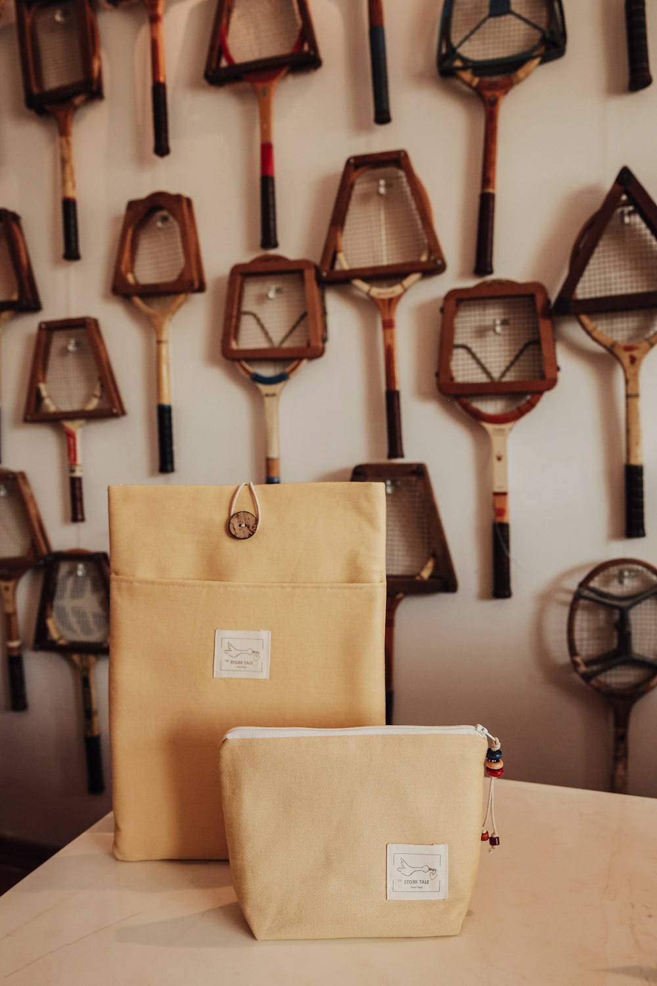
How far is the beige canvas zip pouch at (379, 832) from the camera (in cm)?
80.5
